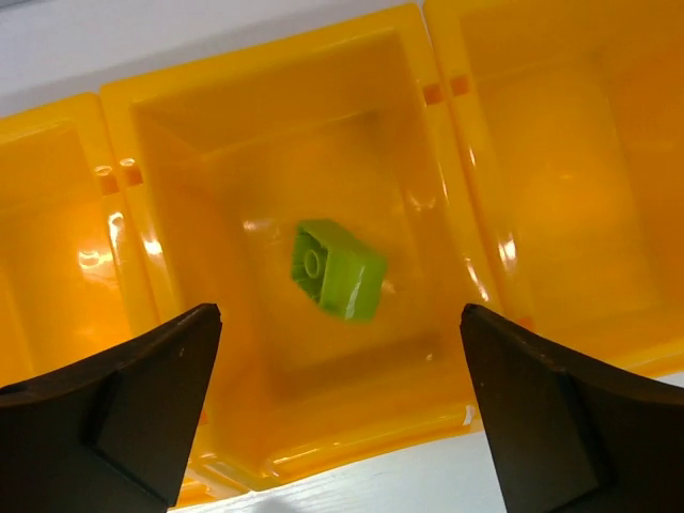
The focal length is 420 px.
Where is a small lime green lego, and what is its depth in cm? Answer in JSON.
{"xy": [338, 269], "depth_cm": 19.6}
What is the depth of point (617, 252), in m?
0.22
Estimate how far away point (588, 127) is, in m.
0.22
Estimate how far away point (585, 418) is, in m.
0.07
